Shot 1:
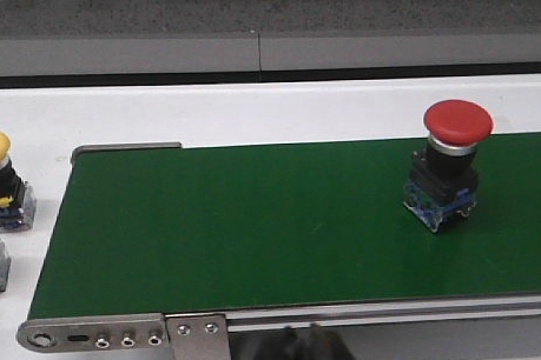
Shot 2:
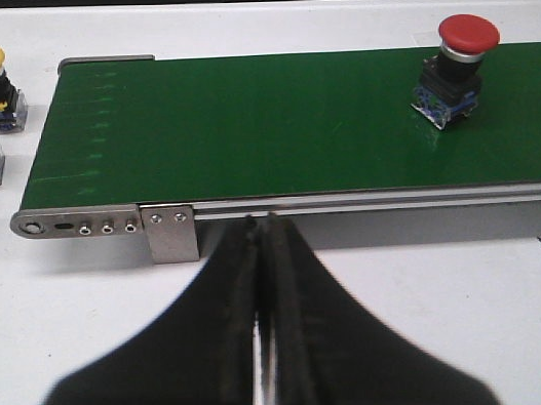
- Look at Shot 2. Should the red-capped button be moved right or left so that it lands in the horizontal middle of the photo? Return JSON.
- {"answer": "left"}
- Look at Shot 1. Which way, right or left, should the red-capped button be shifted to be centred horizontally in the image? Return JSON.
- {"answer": "left"}
